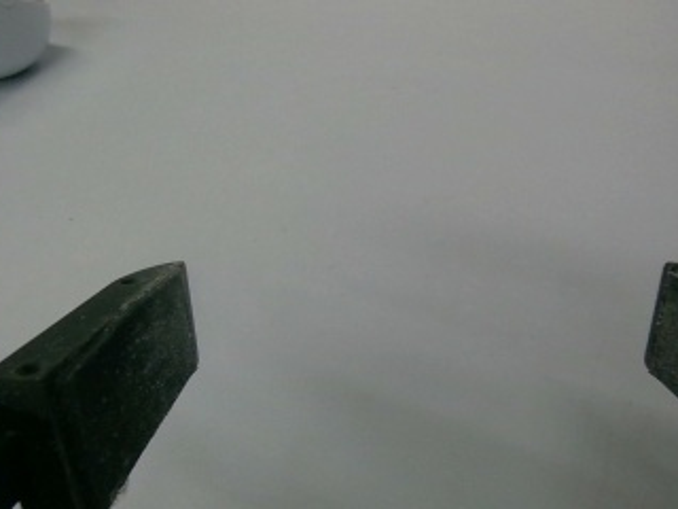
Ranking pixel (x=238, y=34) and pixel (x=657, y=28) by depth, the farther comes out as pixel (x=238, y=34).
From the look of it, pixel (x=306, y=261) is 157 mm from the camera.
The actual distance between pixel (x=316, y=149) and pixel (x=378, y=367) is close to 103 mm.
Measured from the camera, the closer of pixel (x=316, y=149) and pixel (x=401, y=444) is pixel (x=401, y=444).
The depth of pixel (x=378, y=367) is 127 mm.
Pixel (x=306, y=261) and pixel (x=15, y=37) sit about 255 mm from each other.
